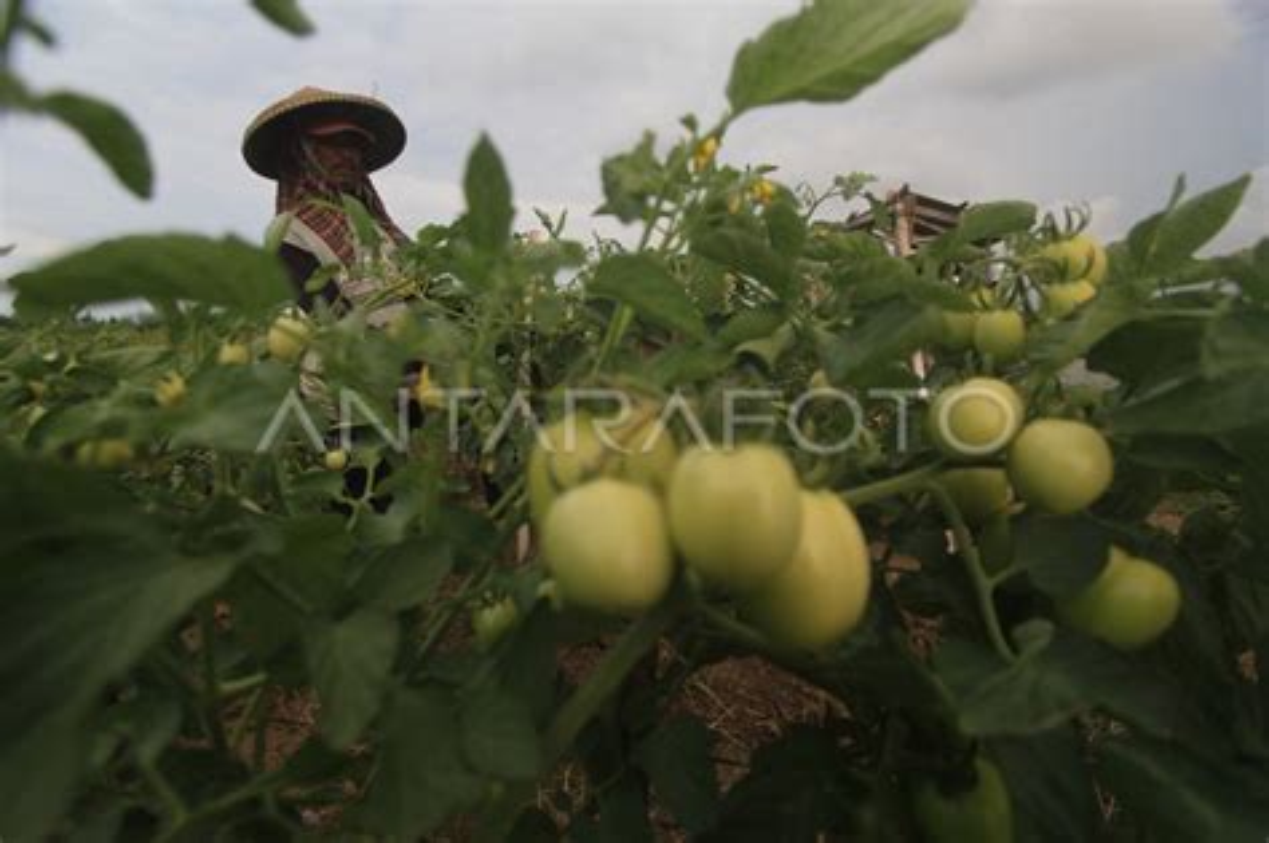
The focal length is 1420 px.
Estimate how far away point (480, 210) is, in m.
0.607
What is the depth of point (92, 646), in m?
0.526
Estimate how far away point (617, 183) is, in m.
0.664
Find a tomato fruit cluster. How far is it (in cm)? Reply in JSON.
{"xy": [697, 528], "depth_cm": 53.6}
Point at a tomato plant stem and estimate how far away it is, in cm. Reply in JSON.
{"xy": [973, 568], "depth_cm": 70.0}
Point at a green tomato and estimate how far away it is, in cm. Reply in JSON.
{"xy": [815, 582], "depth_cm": 56.6}
